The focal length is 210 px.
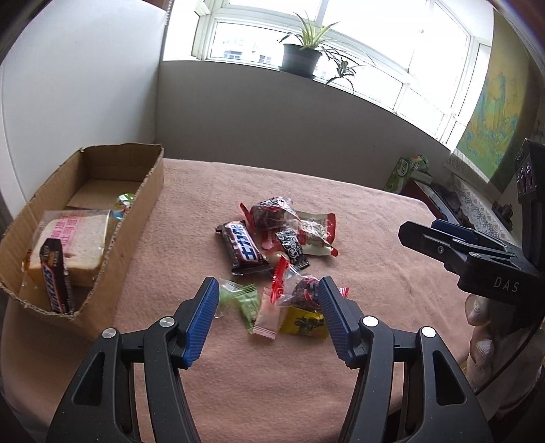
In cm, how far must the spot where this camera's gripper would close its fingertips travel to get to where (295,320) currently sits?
7.1

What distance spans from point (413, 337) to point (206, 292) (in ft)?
0.320

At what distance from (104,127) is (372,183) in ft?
3.596

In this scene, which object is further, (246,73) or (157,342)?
(246,73)

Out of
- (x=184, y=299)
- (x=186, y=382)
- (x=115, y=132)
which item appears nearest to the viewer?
(x=186, y=382)

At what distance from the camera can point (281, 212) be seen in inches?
10.06

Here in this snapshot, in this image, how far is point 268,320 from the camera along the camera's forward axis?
6.87 inches

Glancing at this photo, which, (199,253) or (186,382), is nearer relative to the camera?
(186,382)

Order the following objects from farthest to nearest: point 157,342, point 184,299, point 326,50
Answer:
point 326,50
point 184,299
point 157,342

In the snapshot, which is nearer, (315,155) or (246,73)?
(246,73)

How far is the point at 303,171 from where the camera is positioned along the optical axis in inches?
34.34

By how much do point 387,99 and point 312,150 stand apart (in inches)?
47.37

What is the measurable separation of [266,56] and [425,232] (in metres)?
1.495

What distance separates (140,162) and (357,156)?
0.857 metres

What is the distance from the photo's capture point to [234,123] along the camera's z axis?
69.6 cm

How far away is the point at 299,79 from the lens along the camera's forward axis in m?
0.606

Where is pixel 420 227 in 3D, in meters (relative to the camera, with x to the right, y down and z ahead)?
(0.110, 0.000, 0.123)

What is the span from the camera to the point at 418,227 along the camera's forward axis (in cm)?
12.4

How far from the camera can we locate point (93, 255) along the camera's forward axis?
14.0cm

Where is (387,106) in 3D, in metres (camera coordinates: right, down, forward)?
(1.003, -1.008, 1.346)

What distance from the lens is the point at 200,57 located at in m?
0.970

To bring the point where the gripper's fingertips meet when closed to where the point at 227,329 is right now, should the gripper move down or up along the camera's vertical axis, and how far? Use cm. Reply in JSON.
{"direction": "down", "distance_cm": 5.6}

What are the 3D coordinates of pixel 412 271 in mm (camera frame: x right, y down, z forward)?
(232, 71, 275)

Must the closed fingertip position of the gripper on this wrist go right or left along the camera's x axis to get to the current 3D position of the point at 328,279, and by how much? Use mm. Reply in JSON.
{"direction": "right", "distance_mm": 32}

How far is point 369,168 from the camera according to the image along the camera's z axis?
893 mm

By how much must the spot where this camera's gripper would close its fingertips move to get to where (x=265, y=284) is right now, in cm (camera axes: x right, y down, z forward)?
(-0.3, 2.5, 8.0)

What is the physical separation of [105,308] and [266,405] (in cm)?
15.0
